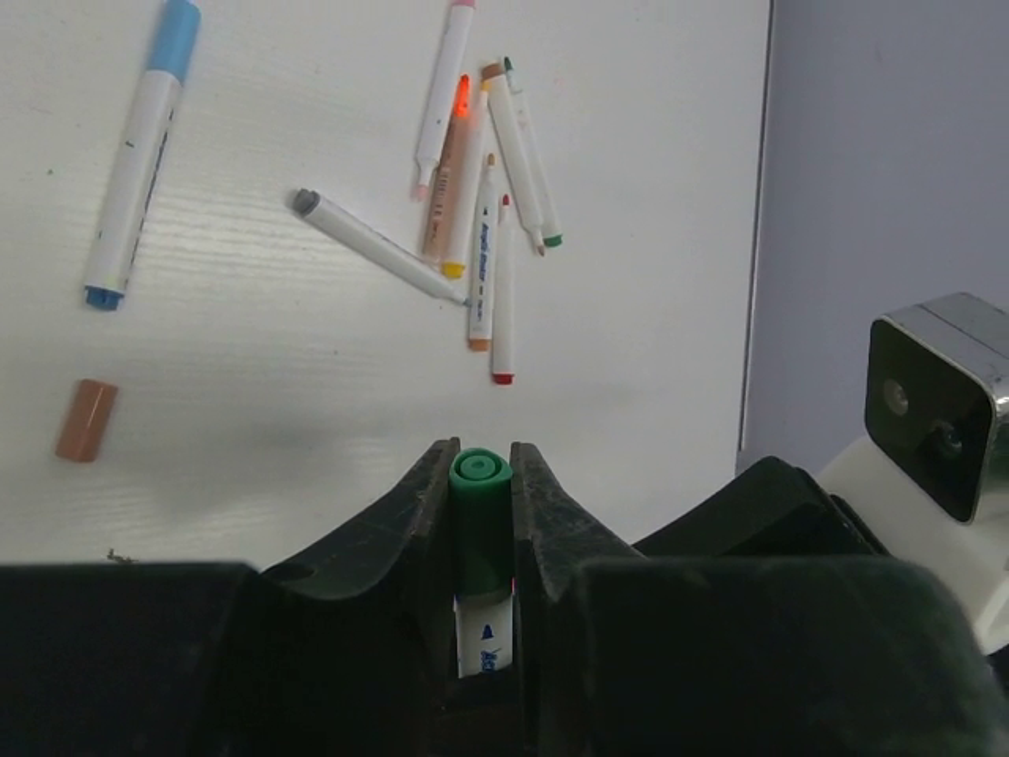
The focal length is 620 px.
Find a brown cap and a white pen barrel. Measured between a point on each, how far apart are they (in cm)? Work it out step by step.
Brown cap: pixel (92, 402), depth ≈ 22.9 cm
White pen barrel: pixel (142, 149), depth ≈ 23.1 cm
Offset across the image ≈ 9.8 cm
Depth offset = 23.1 − 22.9 = 0.2 cm
Distance = √(offset across the image² + depth offset²) = √(9.8² + 0.2²) = 9.8 cm
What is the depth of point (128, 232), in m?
0.232
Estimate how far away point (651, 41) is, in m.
0.450
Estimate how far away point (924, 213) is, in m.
0.544
